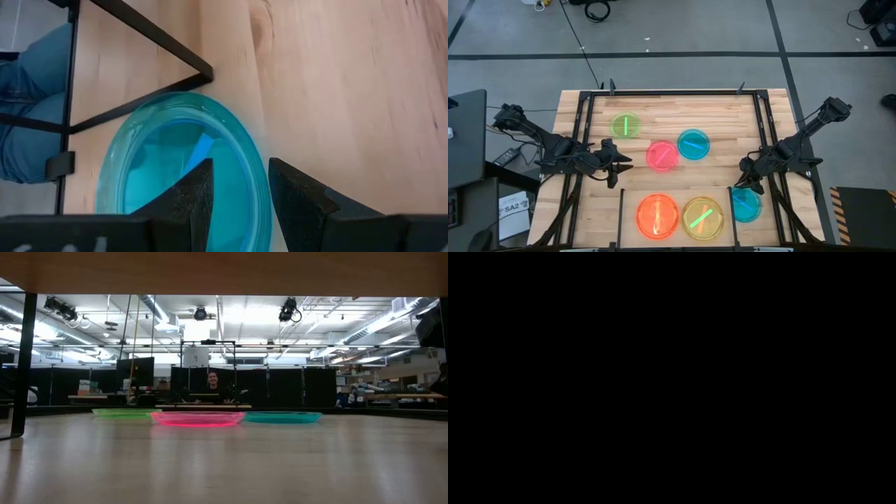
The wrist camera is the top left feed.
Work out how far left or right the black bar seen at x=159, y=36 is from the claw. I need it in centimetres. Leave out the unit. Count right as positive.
-4.7

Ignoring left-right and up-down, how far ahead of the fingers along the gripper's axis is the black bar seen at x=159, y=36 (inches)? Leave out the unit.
1.8

